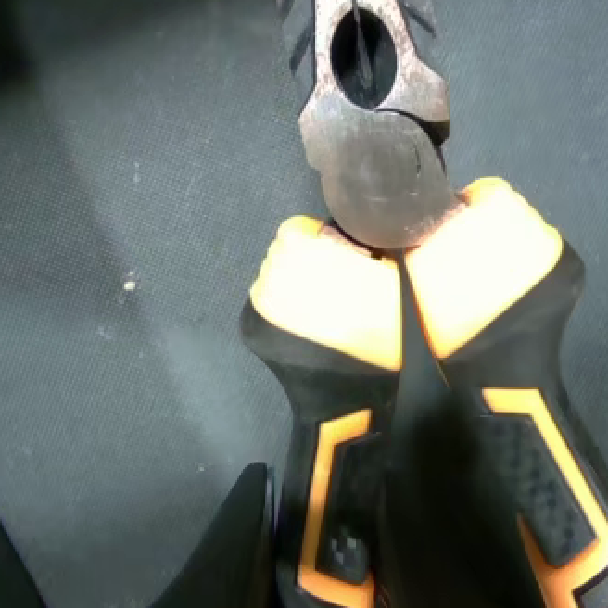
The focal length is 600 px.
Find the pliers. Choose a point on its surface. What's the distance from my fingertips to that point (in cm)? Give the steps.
Where the fingertips would meet: at (324, 495), depth ≈ 9.5 cm
Pliers: at (494, 267), depth ≈ 6.9 cm
Forward = object depth - fingertip depth = 6.9 - 9.5 = -2.6 cm
Right of the fingertips ≈ 1.9 cm
Down from the fingertips ≈ -3.6 cm
Total distance = √(forward² + right² + down²) = √((-2.6)² + 1.9² + (-3.6)²) = 4.8 cm
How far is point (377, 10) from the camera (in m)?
0.067
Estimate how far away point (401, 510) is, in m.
0.076
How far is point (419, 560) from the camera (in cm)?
6.4
